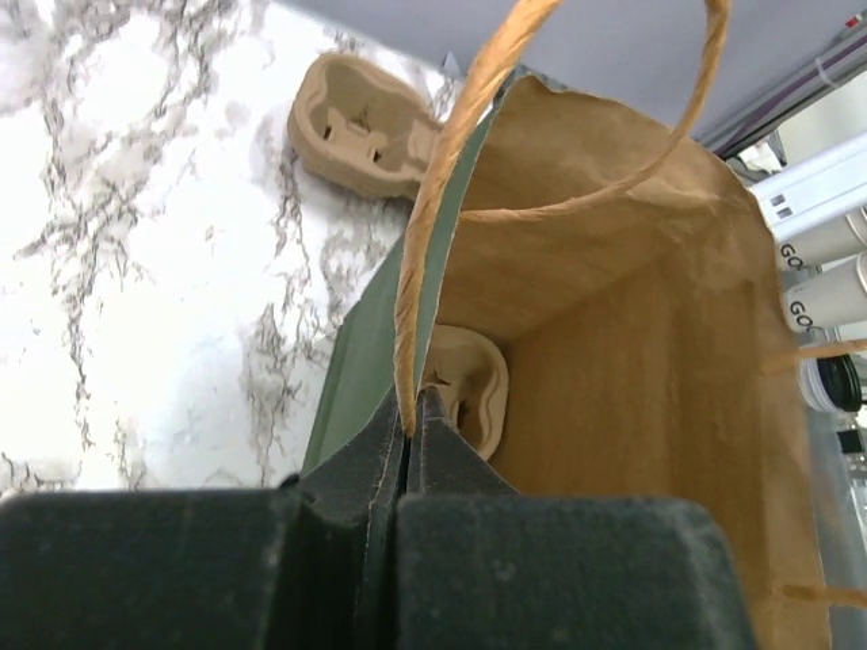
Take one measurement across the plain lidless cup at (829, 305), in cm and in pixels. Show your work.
Physical span ≈ 7.2 cm
Opposite edges: (823, 272), (833, 325)
Span in the image = √((833 − 823)² + (325 − 272)²) = 54 px
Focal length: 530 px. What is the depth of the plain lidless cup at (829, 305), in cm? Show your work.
Depth = focal length × physical span / span in the image = 530 × 7.2 / 54 = 70.7 cm
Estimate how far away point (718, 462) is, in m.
0.226
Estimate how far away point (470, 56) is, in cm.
60.0
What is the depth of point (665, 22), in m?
0.556
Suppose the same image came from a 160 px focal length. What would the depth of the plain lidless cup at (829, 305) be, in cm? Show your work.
Depth = focal length × physical span / span in the image = 160 × 7.2 / 54 = 21.3 cm
